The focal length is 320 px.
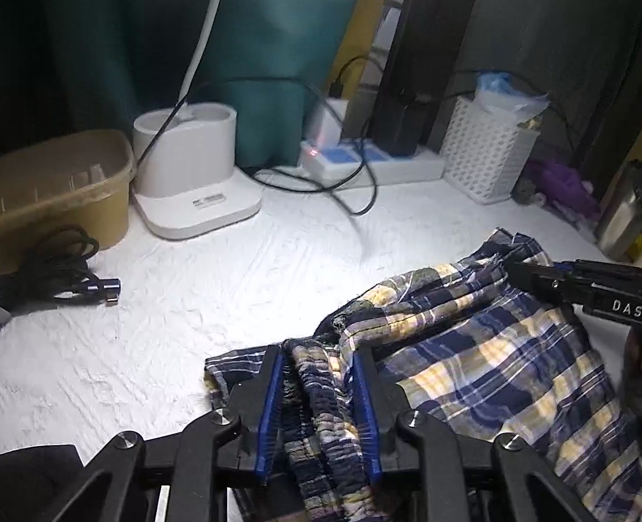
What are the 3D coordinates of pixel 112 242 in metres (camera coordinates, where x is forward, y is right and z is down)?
(0.201, -0.152, -0.015)

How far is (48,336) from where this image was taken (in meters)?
0.138

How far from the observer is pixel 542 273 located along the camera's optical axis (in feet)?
0.587

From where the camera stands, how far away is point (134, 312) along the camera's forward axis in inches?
6.67

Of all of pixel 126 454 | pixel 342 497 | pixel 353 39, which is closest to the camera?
pixel 126 454

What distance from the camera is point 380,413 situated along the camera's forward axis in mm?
81

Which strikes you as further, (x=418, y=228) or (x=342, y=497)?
(x=418, y=228)

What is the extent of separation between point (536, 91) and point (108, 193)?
447 millimetres

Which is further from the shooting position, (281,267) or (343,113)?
(343,113)

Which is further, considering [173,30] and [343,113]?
[343,113]

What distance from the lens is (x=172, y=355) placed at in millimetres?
157

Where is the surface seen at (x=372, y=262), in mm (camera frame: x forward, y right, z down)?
(251, 40, 1)

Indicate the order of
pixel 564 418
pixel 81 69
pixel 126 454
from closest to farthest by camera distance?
pixel 126 454 < pixel 564 418 < pixel 81 69

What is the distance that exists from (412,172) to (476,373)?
11.08 inches

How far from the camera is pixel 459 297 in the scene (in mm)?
160

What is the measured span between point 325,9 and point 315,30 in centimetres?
2.0

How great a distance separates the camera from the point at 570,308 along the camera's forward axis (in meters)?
0.183

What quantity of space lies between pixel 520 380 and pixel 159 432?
18.3 centimetres

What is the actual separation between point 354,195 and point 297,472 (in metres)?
0.268

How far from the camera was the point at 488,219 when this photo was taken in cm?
35.0

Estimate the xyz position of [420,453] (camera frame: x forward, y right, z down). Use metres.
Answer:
(0.066, 0.024, 0.046)

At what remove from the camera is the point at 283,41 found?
0.675ft

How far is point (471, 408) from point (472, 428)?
10 mm
